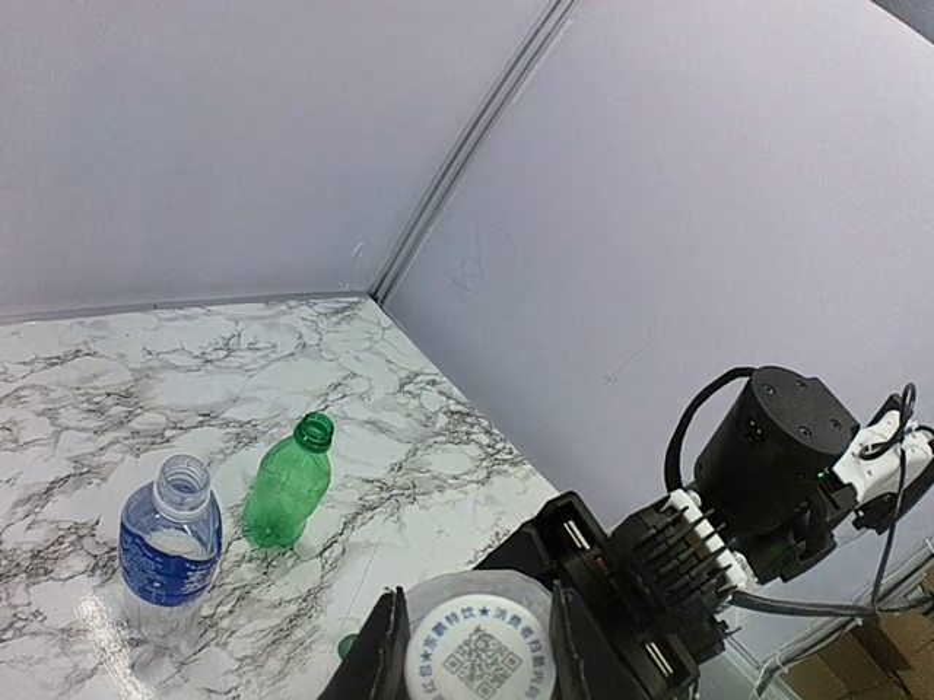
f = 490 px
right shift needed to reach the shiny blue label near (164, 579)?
no
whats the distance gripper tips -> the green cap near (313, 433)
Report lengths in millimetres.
The gap between the jaw tips and the green cap near (313, 433) is about 300 mm.
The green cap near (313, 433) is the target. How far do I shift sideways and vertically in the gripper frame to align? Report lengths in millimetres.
To center the green cap near (313, 433) on the tool axis, the gripper moves 128 mm left and 117 mm down.
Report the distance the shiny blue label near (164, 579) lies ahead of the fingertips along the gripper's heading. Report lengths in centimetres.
Looking down the gripper's axis, the fingertips are behind the shiny blue label near (164, 579) by 8.7 cm.
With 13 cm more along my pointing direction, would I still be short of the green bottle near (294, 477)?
yes
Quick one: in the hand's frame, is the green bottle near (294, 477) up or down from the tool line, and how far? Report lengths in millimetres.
The TCP, moving up or down in the gripper frame to center on the green bottle near (294, 477), needs to go 153 mm down.
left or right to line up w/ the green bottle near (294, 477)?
Relative to the end effector, the green bottle near (294, 477) falls on the left.
